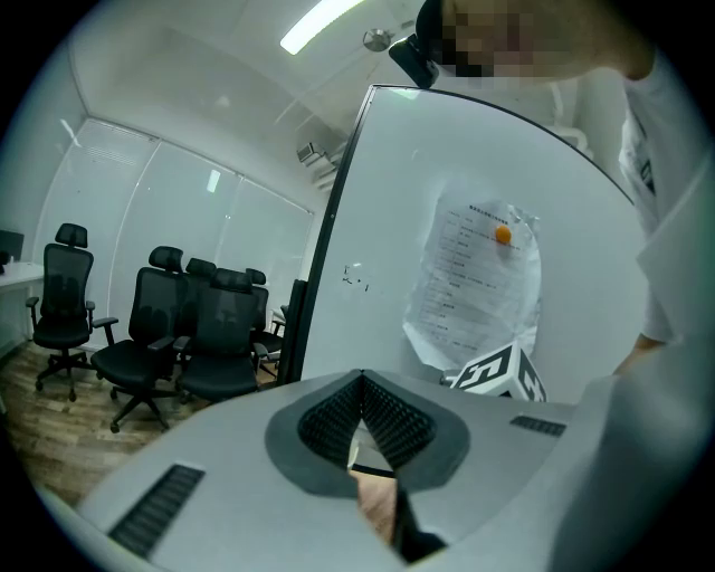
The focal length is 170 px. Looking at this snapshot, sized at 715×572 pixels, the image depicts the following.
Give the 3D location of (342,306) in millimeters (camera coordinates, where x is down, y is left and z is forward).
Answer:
(31, 25, 256)

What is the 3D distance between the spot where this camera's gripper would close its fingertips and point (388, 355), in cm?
14.2

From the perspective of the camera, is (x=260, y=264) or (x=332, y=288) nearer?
(x=332, y=288)

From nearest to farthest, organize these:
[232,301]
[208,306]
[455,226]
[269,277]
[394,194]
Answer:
[455,226]
[394,194]
[208,306]
[232,301]
[269,277]

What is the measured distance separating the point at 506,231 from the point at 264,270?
93.39 inches

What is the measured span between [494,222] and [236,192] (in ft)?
7.99

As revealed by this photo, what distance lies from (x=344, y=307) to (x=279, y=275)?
225.1 cm

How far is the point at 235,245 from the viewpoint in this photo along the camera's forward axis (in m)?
1.74

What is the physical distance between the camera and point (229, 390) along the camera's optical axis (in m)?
0.82

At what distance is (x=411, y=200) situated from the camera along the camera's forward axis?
25.2 cm

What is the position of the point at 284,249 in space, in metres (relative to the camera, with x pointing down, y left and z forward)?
(-0.512, 1.042, 2.217)

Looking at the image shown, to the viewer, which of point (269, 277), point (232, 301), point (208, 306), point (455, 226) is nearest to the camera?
point (455, 226)

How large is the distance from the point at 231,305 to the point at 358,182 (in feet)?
4.75

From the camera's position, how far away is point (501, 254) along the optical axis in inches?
8.67

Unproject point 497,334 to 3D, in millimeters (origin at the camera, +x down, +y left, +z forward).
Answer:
(73, -210, 208)

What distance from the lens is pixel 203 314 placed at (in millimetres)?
1036

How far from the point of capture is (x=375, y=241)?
25.6 cm

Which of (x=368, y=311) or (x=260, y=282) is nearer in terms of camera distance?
(x=368, y=311)

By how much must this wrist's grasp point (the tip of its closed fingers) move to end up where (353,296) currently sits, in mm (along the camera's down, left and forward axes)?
(-38, 16, 144)

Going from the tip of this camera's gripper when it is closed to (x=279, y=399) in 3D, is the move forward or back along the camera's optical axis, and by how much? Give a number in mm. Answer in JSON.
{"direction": "back", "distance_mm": 44}

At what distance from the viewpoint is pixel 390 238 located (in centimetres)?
25.2

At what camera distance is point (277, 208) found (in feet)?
6.72

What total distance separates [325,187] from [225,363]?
255.3 centimetres

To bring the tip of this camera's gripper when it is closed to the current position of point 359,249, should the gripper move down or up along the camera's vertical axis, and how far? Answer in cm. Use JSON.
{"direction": "up", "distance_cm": 11.1}

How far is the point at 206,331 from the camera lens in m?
1.03

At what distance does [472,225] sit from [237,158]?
2.57 metres
